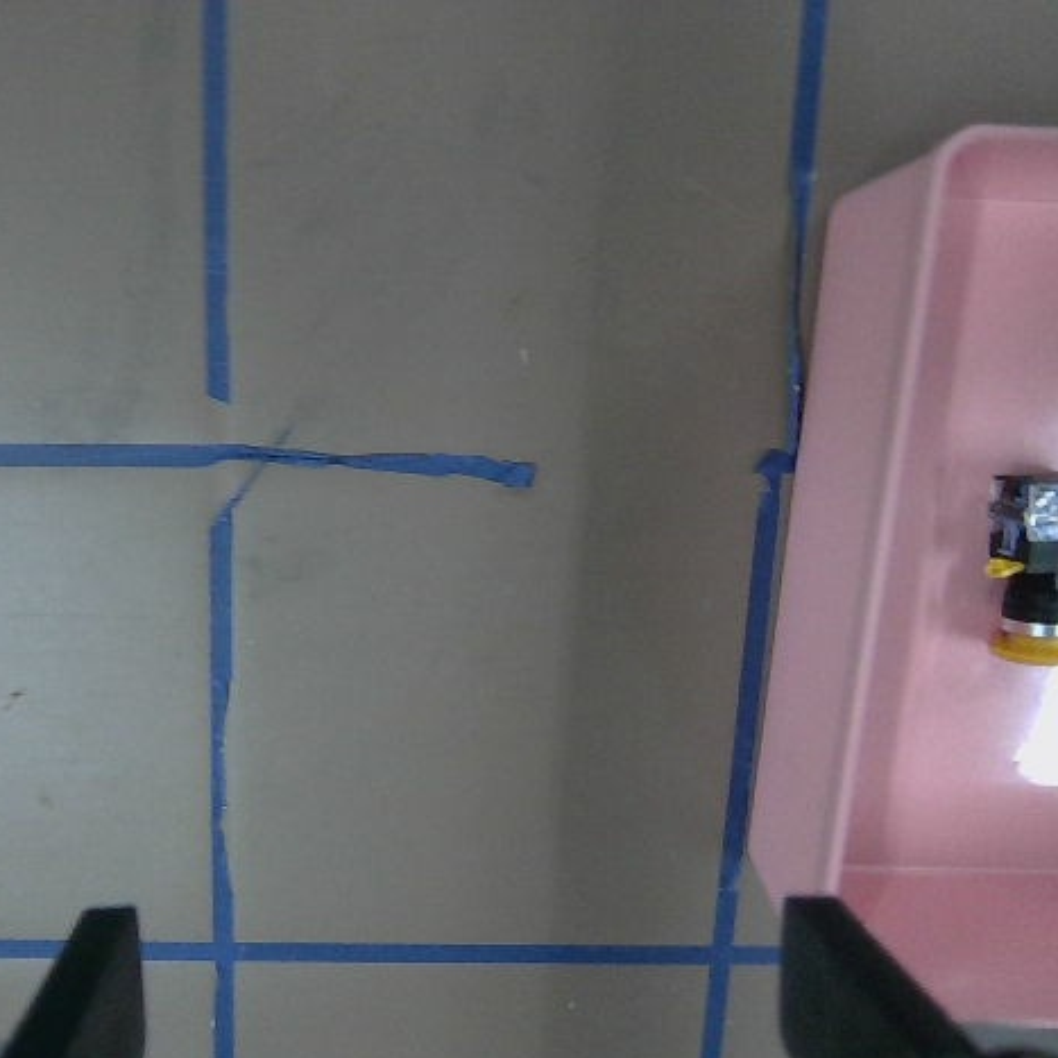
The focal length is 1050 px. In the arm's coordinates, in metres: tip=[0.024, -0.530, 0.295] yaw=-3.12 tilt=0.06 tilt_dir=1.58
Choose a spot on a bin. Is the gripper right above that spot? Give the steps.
Bin: at (825, 567)
Going straight down, the gripper lands at: (409, 568)
Error right in the picture ≈ 0.162 m
Error up in the picture ≈ 0.006 m
Picture right, in the arm's axes = (cos(yaw), sin(yaw)) = (cos(-3.12), sin(-3.12)) = (-1.000, -0.022)
Picture up, in the arm's axes = (-sin(yaw), cos(yaw)) = (0.022, -1.000)
Move = error right × picture right + error up × picture up = 0.162 × (-1.000, -0.022) + 0.006 × (0.022, -1.000) = (-0.162, -0.010) m
New position = tip + move = (0.024, -0.530) + (-0.162, -0.010) = (-0.138, -0.540) m
Distance to move = √((-0.162)² + (-0.010)²) = 0.162 m
Lined up (within 0.02 m)? 0.162 ≥ 0.02, so no
